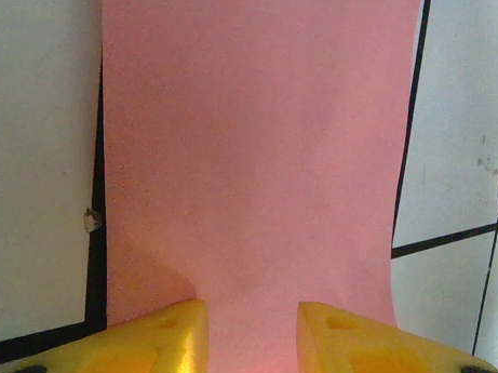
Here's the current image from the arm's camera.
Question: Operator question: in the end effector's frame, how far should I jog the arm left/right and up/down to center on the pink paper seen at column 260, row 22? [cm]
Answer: right: 0.2 cm / up: 5.9 cm

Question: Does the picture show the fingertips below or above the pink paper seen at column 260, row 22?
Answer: below

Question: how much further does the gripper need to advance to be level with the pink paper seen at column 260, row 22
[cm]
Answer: 2.6 cm

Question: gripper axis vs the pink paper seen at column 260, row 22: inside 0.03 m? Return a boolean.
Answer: false

